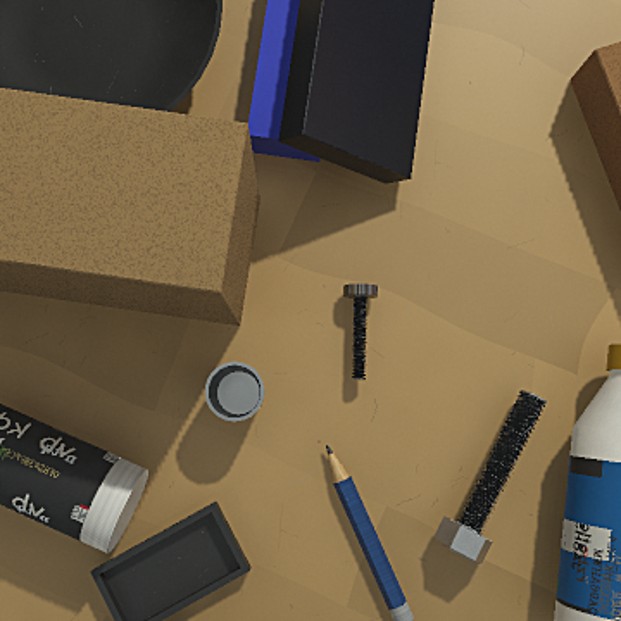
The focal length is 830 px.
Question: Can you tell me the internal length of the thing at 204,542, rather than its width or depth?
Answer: About 6.7 cm

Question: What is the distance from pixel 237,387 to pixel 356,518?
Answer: About 9.5 cm

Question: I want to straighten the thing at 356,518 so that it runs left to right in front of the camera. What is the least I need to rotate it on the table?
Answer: About 66 deg

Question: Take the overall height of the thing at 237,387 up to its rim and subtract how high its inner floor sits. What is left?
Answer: About 3.2 cm

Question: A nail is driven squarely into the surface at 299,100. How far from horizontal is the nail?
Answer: About 39 deg

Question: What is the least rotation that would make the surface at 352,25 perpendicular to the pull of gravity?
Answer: About 38 deg

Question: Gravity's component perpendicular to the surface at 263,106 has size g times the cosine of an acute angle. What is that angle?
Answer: About 0 deg

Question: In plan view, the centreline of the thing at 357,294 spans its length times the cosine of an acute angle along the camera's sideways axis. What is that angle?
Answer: About 89 deg

